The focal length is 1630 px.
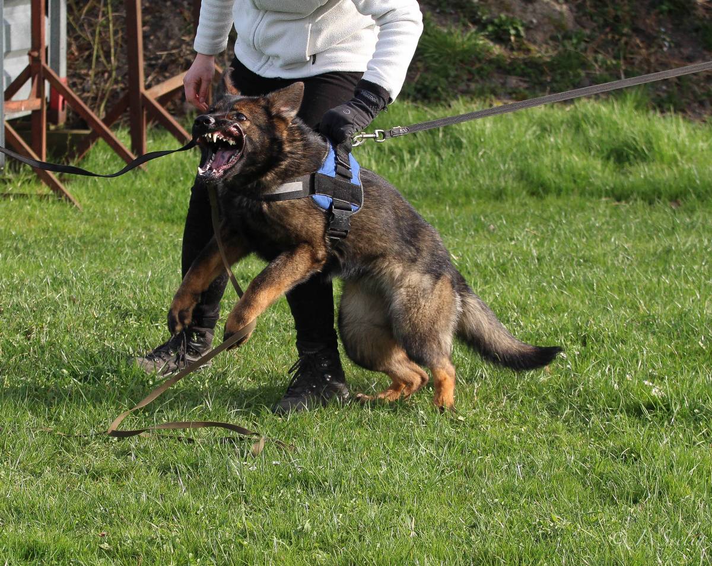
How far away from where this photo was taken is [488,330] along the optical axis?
7625 millimetres

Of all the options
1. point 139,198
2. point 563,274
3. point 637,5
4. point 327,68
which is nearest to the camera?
point 327,68

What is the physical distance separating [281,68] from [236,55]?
519mm

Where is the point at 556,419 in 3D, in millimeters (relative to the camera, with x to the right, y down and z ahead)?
(889, 606, 7223)

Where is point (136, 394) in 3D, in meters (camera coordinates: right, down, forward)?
(-1.00, 0.51, 7.41)

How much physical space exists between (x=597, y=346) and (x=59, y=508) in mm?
4005

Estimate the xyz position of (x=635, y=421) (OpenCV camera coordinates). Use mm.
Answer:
(1218, 602, 7082)

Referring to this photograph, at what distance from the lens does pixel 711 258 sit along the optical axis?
11.9 metres

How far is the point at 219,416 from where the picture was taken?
7051 millimetres

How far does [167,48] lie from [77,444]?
14.4 meters

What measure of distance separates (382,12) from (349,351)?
191cm

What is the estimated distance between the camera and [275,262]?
6.73 metres

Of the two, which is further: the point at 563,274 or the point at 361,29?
the point at 563,274

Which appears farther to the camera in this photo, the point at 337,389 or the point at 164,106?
the point at 164,106

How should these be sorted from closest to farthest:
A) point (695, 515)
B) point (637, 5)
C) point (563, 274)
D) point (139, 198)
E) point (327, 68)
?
point (695, 515) < point (327, 68) < point (563, 274) < point (139, 198) < point (637, 5)

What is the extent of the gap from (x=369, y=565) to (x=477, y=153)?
40.9 feet

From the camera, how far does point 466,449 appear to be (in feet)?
21.6

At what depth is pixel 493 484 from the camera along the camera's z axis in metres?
5.95

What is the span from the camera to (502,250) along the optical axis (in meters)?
12.4

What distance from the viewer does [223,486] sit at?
19.2ft

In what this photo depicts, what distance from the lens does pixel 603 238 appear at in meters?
13.3

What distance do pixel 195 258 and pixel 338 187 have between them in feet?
3.47

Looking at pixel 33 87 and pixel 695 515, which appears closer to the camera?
pixel 695 515
